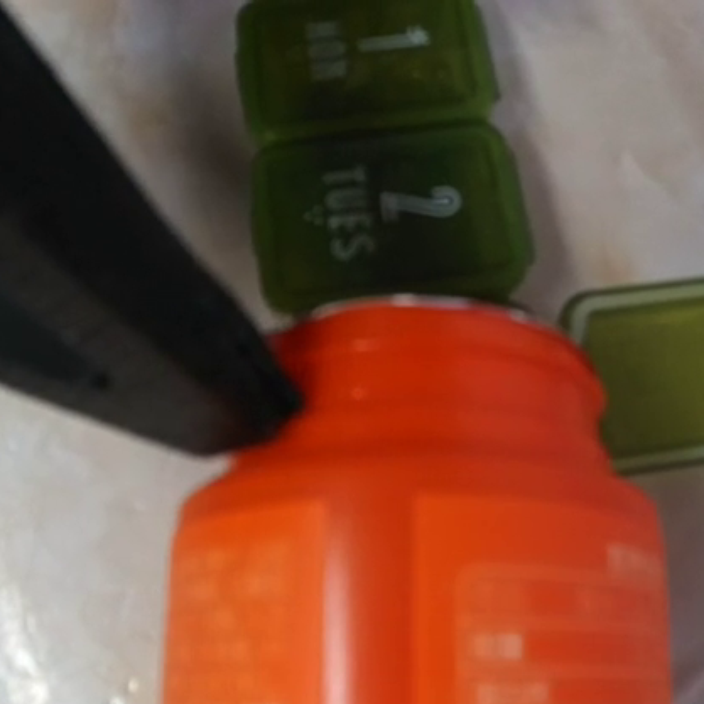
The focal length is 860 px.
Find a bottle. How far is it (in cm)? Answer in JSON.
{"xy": [417, 620], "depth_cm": 6.4}
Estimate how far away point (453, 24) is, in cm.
13.4
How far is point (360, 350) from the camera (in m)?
0.079
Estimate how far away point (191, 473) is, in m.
0.142
